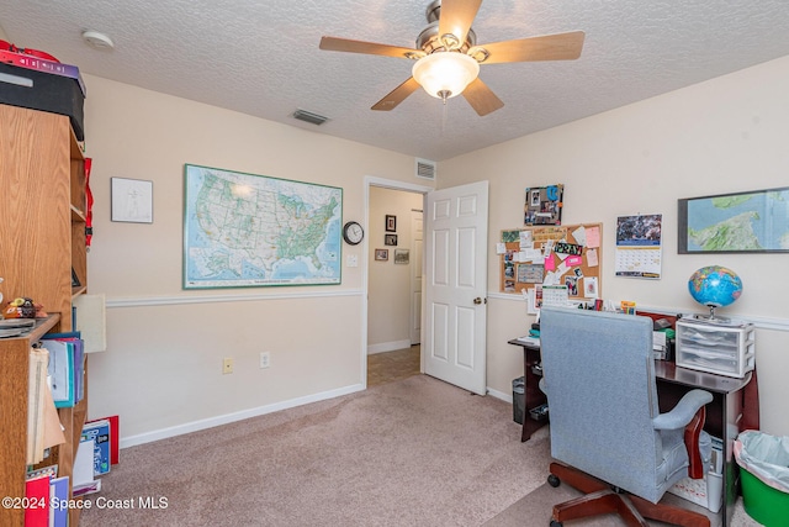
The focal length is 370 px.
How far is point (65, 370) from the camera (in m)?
1.340
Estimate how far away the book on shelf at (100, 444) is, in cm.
212.7
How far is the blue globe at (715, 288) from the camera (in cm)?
197.5
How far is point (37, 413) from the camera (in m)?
1.119
